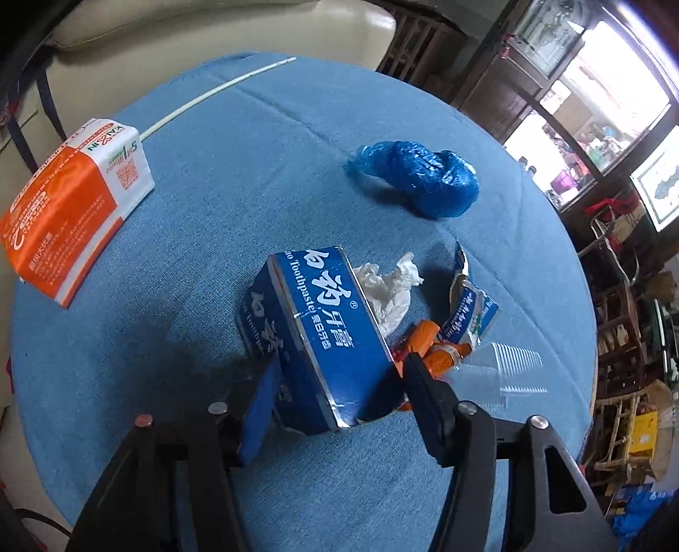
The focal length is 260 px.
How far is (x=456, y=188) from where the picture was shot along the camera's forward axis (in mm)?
201

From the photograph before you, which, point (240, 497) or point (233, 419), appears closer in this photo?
point (233, 419)

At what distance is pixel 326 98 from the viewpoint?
0.966 ft

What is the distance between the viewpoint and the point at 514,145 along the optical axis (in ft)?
6.330

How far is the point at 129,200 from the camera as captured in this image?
14.2 cm

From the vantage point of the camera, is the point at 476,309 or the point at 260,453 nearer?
the point at 260,453

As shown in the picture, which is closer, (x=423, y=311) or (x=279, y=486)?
(x=279, y=486)

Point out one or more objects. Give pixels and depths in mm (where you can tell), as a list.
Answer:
- torn blue-and-white sachet (471, 310): 175 mm
- orange-and-white carton (72, 208)
- orange wrapper (424, 337): 169 mm
- crumpled white tissue (386, 289): 150 mm
- blue toothpaste box (318, 336): 110 mm
- blue plastic bag (420, 178): 196 mm

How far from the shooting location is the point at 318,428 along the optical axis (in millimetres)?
104

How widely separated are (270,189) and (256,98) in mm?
181

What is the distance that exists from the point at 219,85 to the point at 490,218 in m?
0.415

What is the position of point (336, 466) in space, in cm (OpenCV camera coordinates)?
(-0.2, 10.8, 13.4)

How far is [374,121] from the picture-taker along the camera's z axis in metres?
0.297

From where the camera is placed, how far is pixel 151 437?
0.184 feet

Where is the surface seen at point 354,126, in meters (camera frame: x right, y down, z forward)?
(0.019, -0.205, 0.277)

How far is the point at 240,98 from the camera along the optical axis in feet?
0.825

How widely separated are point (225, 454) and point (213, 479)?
0.015 m

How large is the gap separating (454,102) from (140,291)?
1813 millimetres
